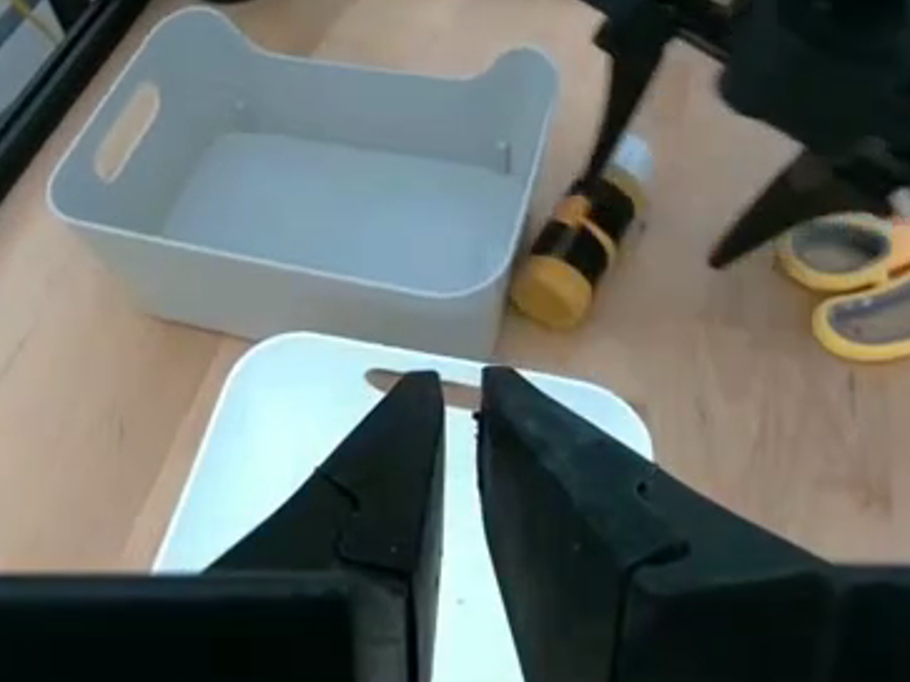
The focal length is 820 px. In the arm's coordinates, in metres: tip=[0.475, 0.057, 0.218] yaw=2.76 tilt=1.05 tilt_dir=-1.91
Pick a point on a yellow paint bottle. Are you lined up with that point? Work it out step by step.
Yellow paint bottle: at (572, 257)
Spot straight below the gripper: below the image
Gap right in the image ≈ 0.058 m
Gap up in the image ≈ 0.165 m
Image right, in the arm's axes = (cos(yaw), sin(yaw)) = (cos(2.76), sin(2.76)) = (-0.928, 0.372)
Image up, in the arm's axes = (-sin(yaw), cos(yaw)) = (-0.372, -0.928)
Move = gap right × image right + gap up × image up = 0.058 × (-0.928, 0.372) + 0.165 × (-0.372, -0.928) = (-0.115, -0.132) m
Target = tip + move = (0.475, 0.057) + (-0.115, -0.132) = (0.360, -0.075) m
Length of the move = √((-0.115)² + (-0.132)²) = 0.175 m
Lined up (within 0.02 m)? 0.175 ≥ 0.02, so no
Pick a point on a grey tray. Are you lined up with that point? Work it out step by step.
Grey tray: at (322, 171)
Spot straight below the gripper: below the image
Gap right in the image ≈ -0.057 m
Gap up in the image ≈ 0.253 m
Image right, in the arm's axes = (cos(yaw), sin(yaw)) = (cos(2.76), sin(2.76)) = (-0.928, 0.372)
Image up, in the arm's axes = (-sin(yaw), cos(yaw)) = (-0.372, -0.928)
Move = gap right × image right + gap up × image up = -0.057 × (-0.928, 0.372) + 0.253 × (-0.372, -0.928) = (-0.041, -0.256) m
Target = tip + move = (0.475, 0.057) + (-0.041, -0.256) = (0.434, -0.199) m
Length of the move = √((-0.041)² + (-0.256)²) = 0.259 m
Lined up (within 0.02 m)? 0.259 ≥ 0.02, so no
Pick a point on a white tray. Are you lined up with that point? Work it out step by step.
White tray: at (259, 460)
Spot straight below the gripper: below the image
Gap right in the image ≈ -0.069 m
Gap up in the image ≈ 0.078 m
Image right, in the arm's axes = (cos(yaw), sin(yaw)) = (cos(2.76), sin(2.76)) = (-0.928, 0.372)
Image up, in the arm's axes = (-sin(yaw), cos(yaw)) = (-0.372, -0.928)
Move = gap right × image right + gap up × image up = -0.069 × (-0.928, 0.372) + 0.078 × (-0.372, -0.928) = (0.035, -0.098) m
Target = tip + move = (0.475, 0.057) + (0.035, -0.098) = (0.510, -0.041) m
Length of the move = √(0.035² + (-0.098)²) = 0.104 m
Lined up (within 0.02 m)? 0.104 ≥ 0.02, so no
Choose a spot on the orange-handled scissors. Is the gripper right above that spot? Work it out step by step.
Orange-handled scissors: at (871, 272)
Spot straight below the gripper: below the image
Gap right in the image ≈ 0.191 m
Gap up in the image ≈ 0.168 m
Image right, in the arm's axes = (cos(yaw), sin(yaw)) = (cos(2.76), sin(2.76)) = (-0.928, 0.372)
Image up, in the arm's axes = (-sin(yaw), cos(yaw)) = (-0.372, -0.928)
Move = gap right × image right + gap up × image up = 0.191 × (-0.928, 0.372) + 0.168 × (-0.372, -0.928) = (-0.240, -0.085) m
Target = tip + move = (0.475, 0.057) + (-0.240, -0.085) = (0.235, -0.028) m
Length of the move = √((-0.240)² + (-0.085)²) = 0.255 m
Lined up (within 0.02 m)? 0.255 ≥ 0.02, so no
